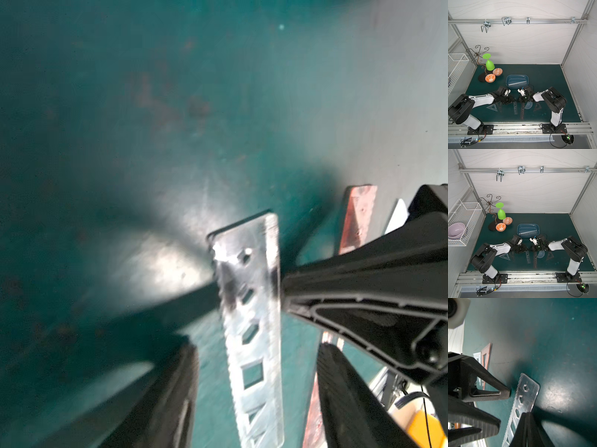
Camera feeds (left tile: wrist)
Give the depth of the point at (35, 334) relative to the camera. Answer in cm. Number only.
6.9

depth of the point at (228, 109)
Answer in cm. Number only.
7.8

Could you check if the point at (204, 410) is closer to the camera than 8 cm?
no

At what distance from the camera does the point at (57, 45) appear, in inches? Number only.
2.2

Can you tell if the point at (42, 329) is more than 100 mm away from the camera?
no

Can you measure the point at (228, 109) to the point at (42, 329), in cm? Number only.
7.4

